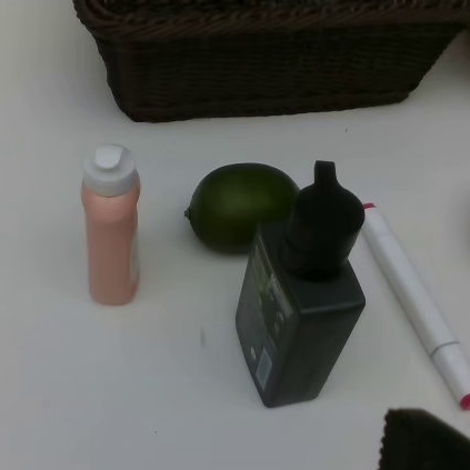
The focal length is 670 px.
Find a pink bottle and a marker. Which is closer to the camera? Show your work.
Pink bottle: pixel (111, 180), depth: about 35.0 cm
Marker: pixel (442, 347), depth: about 41.0 cm
Depths: 35.0 < 41.0
Answer: pink bottle
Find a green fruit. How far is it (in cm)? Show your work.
Position in the image: (245, 195)
Opposite edges: (199, 238), (278, 170)
Size in pixels = sqrt((278 - 199)^2 + (238 - 170)^2) = 104 px
Real size: about 6.8 cm
Distance = focal length * real size / size in pixels = 670 * 6.8 / 104 = 43.8 cm
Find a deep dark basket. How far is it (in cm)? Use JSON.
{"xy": [182, 60], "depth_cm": 48.3}
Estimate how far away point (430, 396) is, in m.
0.402
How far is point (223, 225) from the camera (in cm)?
43.7
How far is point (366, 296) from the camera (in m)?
0.446
